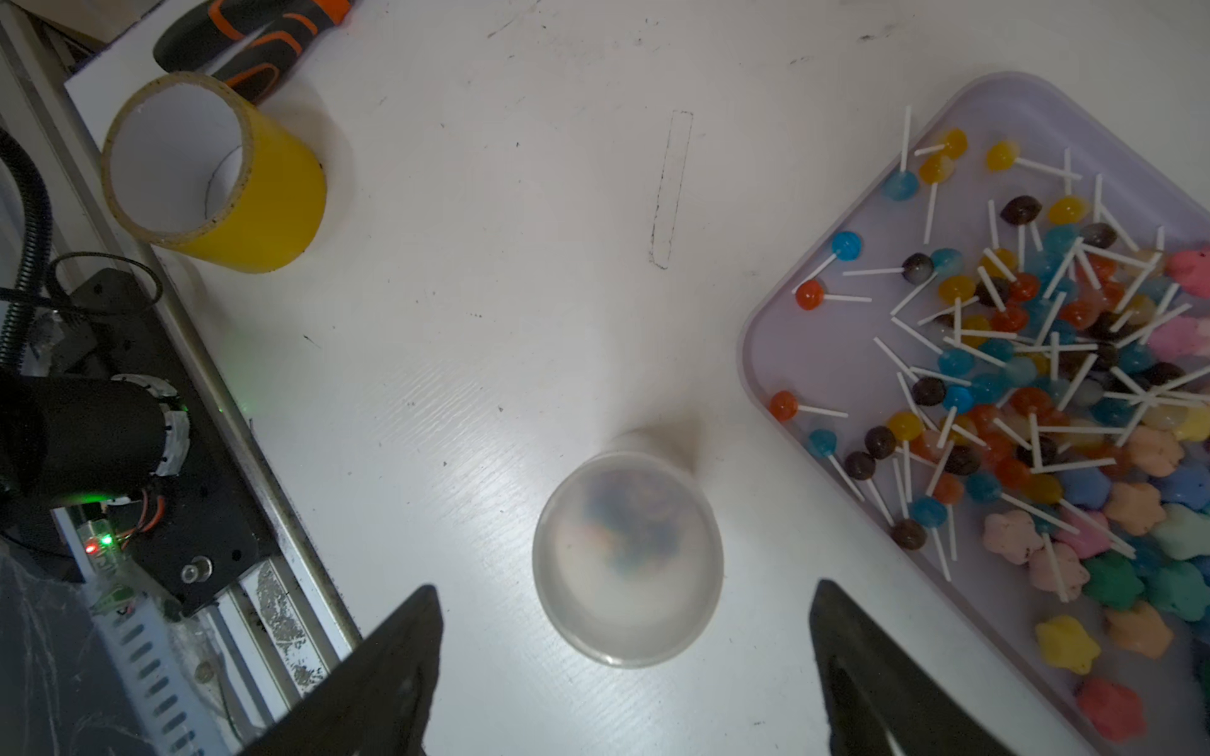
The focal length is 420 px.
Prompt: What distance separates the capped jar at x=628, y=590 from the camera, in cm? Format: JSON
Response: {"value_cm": 11.8}

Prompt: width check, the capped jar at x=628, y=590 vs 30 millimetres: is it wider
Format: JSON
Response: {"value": true}

